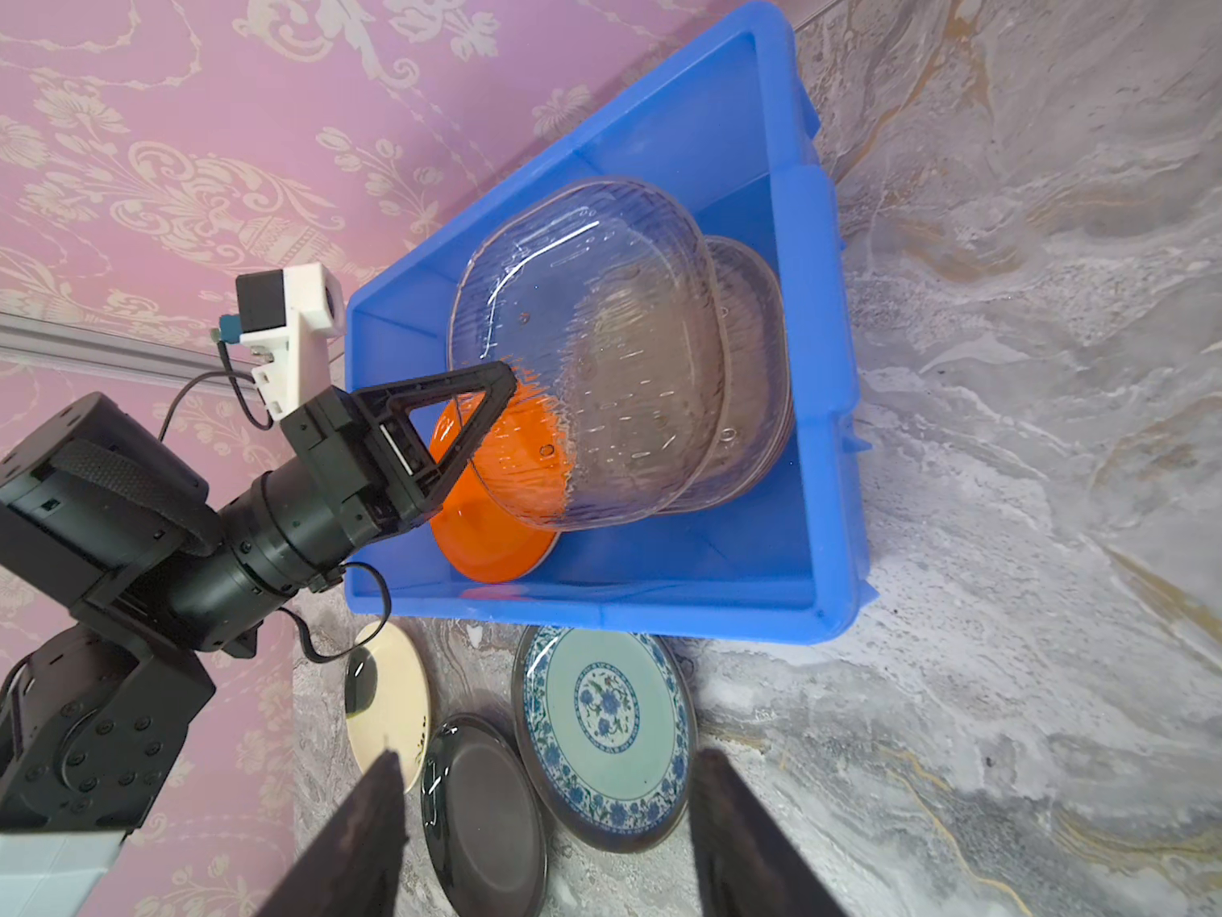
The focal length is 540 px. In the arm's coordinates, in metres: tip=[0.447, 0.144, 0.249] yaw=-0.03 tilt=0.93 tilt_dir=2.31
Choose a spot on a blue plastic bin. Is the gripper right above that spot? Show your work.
Blue plastic bin: at (752, 569)
Spot straight below the gripper: (876, 645)
Gap right in the image ≈ -0.057 m
Gap up in the image ≈ 0.033 m
Image right, in the arm's axes = (cos(yaw), sin(yaw)) = (cos(-0.03), sin(-0.03)) = (1.000, -0.030)
Image up, in the arm's axes = (-sin(yaw), cos(yaw)) = (0.030, 1.000)
Move = gap right × image right + gap up × image up = -0.057 × (1.000, -0.030) + 0.033 × (0.030, 1.000) = (-0.056, 0.035) m
New position = tip + move = (0.447, 0.144) + (-0.056, 0.035) = (0.391, 0.179) m
Length of the move = √((-0.056)² + 0.035²) = 0.066 m
Lined up (within 0.02 m)? 0.066 ≥ 0.02, so no
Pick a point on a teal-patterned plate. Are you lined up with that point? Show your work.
Teal-patterned plate: at (601, 700)
Spot straight below the gripper: (876, 645)
Gap right in the image ≈ -0.168 m
Gap up in the image ≈ -0.050 m
Image right, in the arm's axes = (cos(yaw), sin(yaw)) = (cos(-0.03), sin(-0.03)) = (1.000, -0.030)
Image up, in the arm's axes = (-sin(yaw), cos(yaw)) = (0.030, 1.000)
Move = gap right × image right + gap up × image up = -0.168 × (1.000, -0.030) + (-0.050) × (0.030, 1.000) = (-0.170, -0.045) m
New position = tip + move = (0.447, 0.144) + (-0.170, -0.045) = (0.277, 0.099) m
Length of the move = √((-0.170)² + (-0.045)²) = 0.176 m
Lined up (within 0.02 m)? 0.176 ≥ 0.02, so no
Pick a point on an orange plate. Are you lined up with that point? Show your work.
Orange plate: at (494, 549)
Spot straight below the gripper: (876, 645)
Gap right in the image ≈ -0.247 m
Gap up in the image ≈ 0.046 m
Image right, in the arm's axes = (cos(yaw), sin(yaw)) = (cos(-0.03), sin(-0.03)) = (1.000, -0.030)
Image up, in the arm's axes = (-sin(yaw), cos(yaw)) = (0.030, 1.000)
Move = gap right × image right + gap up × image up = -0.247 × (1.000, -0.030) + 0.046 × (0.030, 1.000) = (-0.246, 0.053) m
New position = tip + move = (0.447, 0.144) + (-0.246, 0.053) = (0.201, 0.197) m
Length of the move = √((-0.246)² + 0.053²) = 0.252 m
Lined up (within 0.02 m)? 0.252 ≥ 0.02, so no
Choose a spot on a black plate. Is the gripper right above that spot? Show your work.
Black plate: at (484, 831)
Spot straight below the gripper: (876, 645)
Gap right in the image ≈ -0.286 m
Gap up in the image ≈ -0.163 m
Image right, in the arm's axes = (cos(yaw), sin(yaw)) = (cos(-0.03), sin(-0.03)) = (1.000, -0.030)
Image up, in the arm's axes = (-sin(yaw), cos(yaw)) = (0.030, 1.000)
Move = gap right × image right + gap up × image up = -0.286 × (1.000, -0.030) + (-0.163) × (0.030, 1.000) = (-0.291, -0.154) m
New position = tip + move = (0.447, 0.144) + (-0.291, -0.154) = (0.156, -0.010) m
Length of the move = √((-0.291)² + (-0.154)²) = 0.329 m
Lined up (within 0.02 m)? 0.329 ≥ 0.02, so no
